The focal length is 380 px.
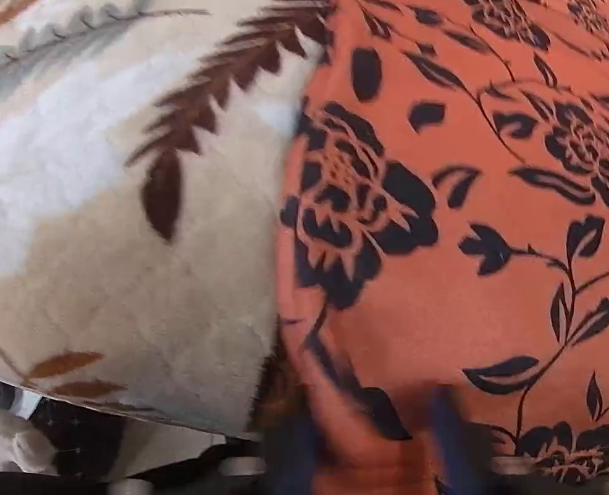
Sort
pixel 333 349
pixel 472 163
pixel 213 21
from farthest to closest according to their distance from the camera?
pixel 213 21 > pixel 472 163 > pixel 333 349

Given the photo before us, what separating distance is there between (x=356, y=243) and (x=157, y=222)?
0.07 m

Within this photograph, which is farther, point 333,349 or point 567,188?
point 567,188

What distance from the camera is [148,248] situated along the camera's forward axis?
12.4cm

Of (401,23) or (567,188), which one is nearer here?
(567,188)

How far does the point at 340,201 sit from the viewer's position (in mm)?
123

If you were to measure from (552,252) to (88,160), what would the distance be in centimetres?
18.9

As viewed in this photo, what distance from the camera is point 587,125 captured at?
16.0 cm

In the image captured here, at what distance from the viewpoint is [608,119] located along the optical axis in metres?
0.17

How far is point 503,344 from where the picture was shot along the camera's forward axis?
0.12 metres

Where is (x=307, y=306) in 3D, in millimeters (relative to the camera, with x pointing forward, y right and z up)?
(113, 1, -18)

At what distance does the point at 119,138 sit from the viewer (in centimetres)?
13.6

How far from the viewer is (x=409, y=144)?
0.447ft

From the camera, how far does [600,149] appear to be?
15.3 centimetres

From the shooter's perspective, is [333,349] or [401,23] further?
[401,23]

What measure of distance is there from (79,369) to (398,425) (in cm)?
11.9

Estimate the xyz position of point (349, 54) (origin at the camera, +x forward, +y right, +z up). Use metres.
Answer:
(0.145, 0.015, 0.082)

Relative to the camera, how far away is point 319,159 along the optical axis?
125mm

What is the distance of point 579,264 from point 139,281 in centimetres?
17.0

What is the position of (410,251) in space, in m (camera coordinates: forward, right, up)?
(0.122, 0.035, -0.001)

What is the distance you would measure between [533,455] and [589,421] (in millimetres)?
32

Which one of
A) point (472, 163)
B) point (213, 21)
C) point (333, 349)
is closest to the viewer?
point (333, 349)
